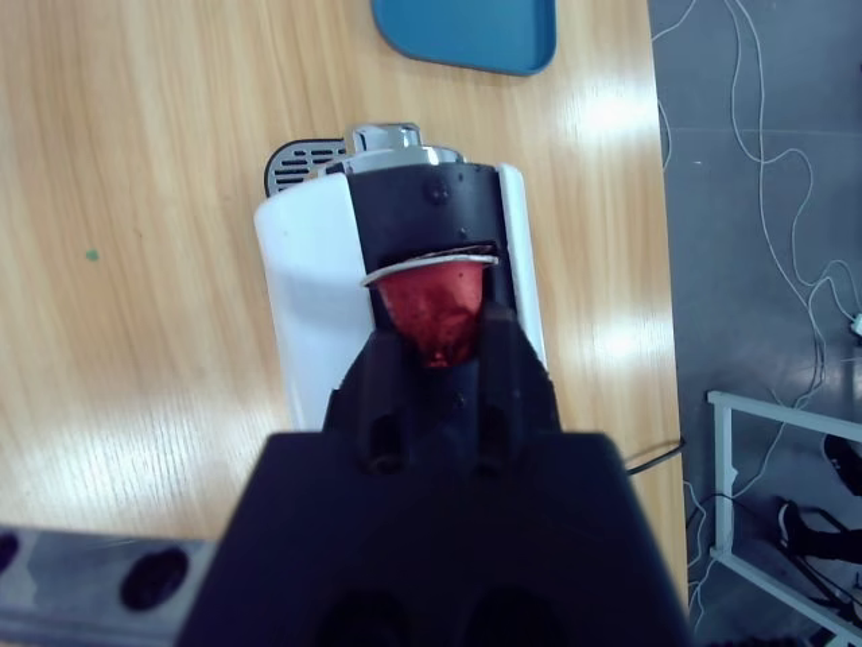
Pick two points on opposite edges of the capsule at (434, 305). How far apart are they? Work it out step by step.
True size ~ 2.8 cm
Endpoints: (431, 258), (439, 367)
Apparent size = sqrt((439 - 431)**2 + (367 - 258)**2) = 109 px
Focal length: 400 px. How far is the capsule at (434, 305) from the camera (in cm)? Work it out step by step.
Distance = focal length * true size / apparent size = 400 * 2.8 / 109 = 10.3 cm
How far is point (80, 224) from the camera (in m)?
0.26
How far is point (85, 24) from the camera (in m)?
0.24
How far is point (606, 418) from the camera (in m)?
0.44
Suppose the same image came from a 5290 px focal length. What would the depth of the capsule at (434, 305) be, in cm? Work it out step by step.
Distance = focal length * true size / apparent size = 5290 * 2.8 / 109 = 135.9 cm
